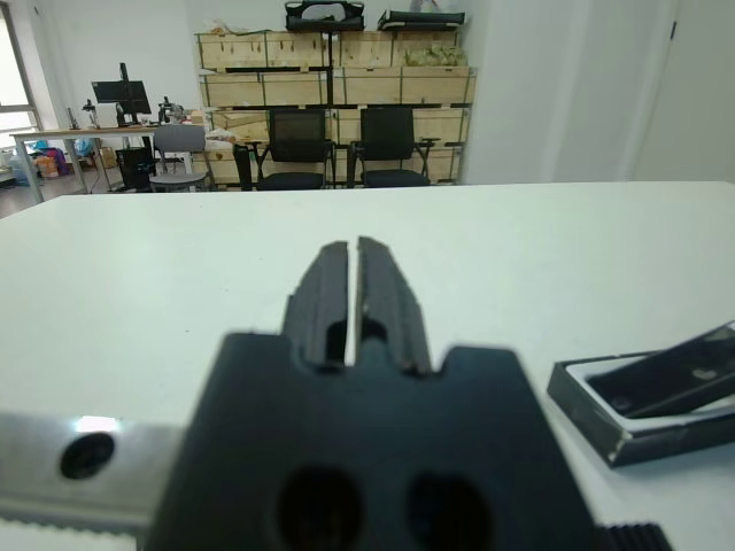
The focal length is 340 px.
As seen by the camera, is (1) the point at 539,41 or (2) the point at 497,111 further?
(2) the point at 497,111

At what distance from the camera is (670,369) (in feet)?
0.556

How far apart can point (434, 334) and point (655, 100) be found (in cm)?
264.4

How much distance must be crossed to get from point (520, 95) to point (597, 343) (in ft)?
8.827

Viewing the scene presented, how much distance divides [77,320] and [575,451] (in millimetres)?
353

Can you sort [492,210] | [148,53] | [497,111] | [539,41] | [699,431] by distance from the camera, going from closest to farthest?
[699,431] < [492,210] < [539,41] < [497,111] < [148,53]

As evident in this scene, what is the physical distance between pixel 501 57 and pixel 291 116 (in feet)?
5.032

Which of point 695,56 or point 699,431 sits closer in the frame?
point 699,431

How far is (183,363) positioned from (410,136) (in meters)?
2.734

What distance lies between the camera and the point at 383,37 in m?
2.624

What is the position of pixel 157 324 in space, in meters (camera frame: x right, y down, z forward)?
(-0.152, 0.037, 0.268)

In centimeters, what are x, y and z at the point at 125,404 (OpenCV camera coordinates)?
(-12.8, 7.2, 19.2)

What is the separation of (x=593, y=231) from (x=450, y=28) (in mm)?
2913

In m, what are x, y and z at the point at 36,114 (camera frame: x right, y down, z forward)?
(-3.351, -1.747, 3.501)

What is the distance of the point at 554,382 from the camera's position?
188mm

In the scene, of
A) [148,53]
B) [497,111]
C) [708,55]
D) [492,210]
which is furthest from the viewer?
[148,53]

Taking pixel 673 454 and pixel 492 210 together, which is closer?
pixel 673 454

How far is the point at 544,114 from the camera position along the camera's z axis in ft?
7.543

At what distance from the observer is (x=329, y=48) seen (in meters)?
2.580

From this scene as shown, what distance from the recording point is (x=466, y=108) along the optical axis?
267.6cm

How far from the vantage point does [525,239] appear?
0.423 meters

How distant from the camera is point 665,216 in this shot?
50.3 centimetres

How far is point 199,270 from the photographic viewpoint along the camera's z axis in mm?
360
